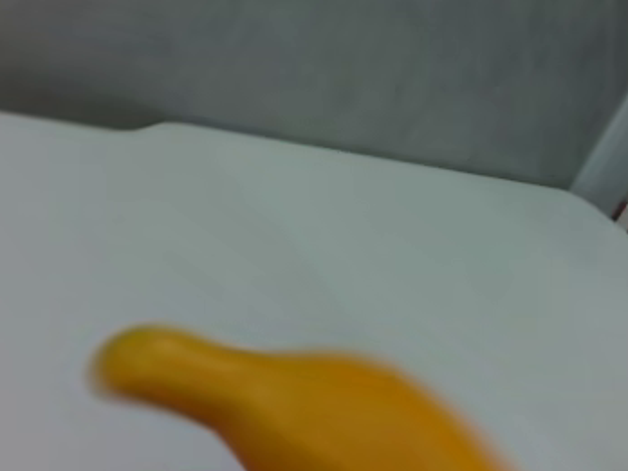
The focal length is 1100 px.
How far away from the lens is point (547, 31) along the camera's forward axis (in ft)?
2.37

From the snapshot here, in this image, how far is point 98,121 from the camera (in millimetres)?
615

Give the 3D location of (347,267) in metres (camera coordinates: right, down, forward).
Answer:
(0.017, 0.016, 0.555)

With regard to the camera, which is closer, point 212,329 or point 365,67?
point 212,329

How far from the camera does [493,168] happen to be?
2.567 feet

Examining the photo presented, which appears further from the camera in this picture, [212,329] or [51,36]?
[51,36]

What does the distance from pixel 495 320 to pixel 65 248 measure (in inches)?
8.92

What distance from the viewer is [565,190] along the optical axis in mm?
834

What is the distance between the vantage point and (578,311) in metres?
0.63

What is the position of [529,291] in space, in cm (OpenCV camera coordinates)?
(12.0, 3.1, 62.1)

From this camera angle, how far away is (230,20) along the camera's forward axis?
23.97 inches

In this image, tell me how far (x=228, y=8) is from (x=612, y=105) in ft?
1.07

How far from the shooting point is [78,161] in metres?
0.53

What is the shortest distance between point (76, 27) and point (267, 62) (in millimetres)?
121

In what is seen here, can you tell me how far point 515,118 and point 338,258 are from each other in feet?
0.83

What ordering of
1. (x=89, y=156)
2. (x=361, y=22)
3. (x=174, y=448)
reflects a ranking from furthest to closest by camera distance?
(x=361, y=22) → (x=89, y=156) → (x=174, y=448)

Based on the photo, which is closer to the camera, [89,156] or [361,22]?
[89,156]

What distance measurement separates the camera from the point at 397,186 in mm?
692

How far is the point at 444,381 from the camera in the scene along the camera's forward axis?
490 millimetres

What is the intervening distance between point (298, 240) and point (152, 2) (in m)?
0.15

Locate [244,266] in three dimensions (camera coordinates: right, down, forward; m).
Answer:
(-0.033, 0.014, 0.514)

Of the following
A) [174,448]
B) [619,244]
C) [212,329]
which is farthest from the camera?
[619,244]

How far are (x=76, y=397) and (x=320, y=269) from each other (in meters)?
0.18
